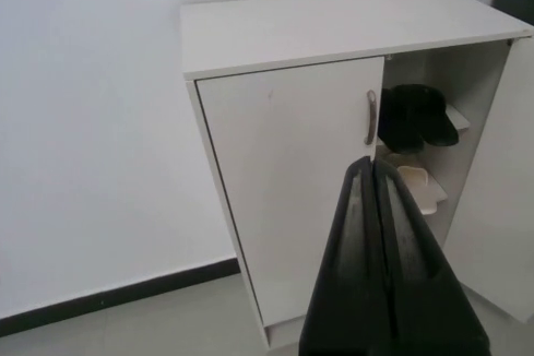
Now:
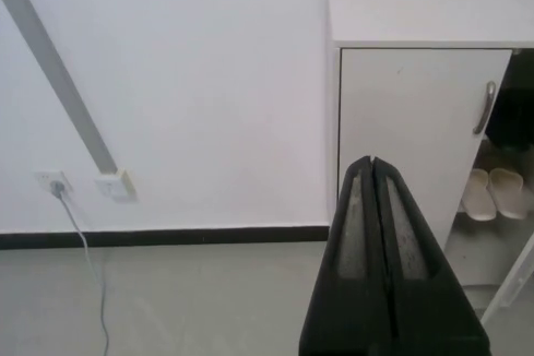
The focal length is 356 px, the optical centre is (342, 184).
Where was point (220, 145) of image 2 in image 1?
[94, 196]
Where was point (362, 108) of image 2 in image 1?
[237, 140]
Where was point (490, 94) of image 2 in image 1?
[373, 102]
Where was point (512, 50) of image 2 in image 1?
[385, 57]
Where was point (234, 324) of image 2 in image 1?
out of view
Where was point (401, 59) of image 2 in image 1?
[267, 81]
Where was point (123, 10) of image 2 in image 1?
out of view
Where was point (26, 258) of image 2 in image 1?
out of view
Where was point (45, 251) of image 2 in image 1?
out of view
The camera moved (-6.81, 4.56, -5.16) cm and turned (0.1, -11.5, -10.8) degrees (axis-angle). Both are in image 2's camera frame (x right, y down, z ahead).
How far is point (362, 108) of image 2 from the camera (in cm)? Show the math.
Match in image 1: (237, 140)
Lens distortion: small
Corrected for the turn = (237, 140) rotated by (-0.1, 11.5, 10.8) degrees = (320, 131)
Shift in x = 320 - 362 = -42 px
Pixels from centre = 320 - 342 = -22 px
Depth = (focal length * move right - pixels from centre * move ahead) / shift = (356 * (-6.81) - (-22) * (-5.16)) / (-42) = (-2424.36 - 113.52) / (-42) = -2537.88 / (-42) = 60.4 cm
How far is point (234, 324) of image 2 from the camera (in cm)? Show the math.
Match in image 1: out of view, so can't triangulate
Depth ≈ 109.6 cm
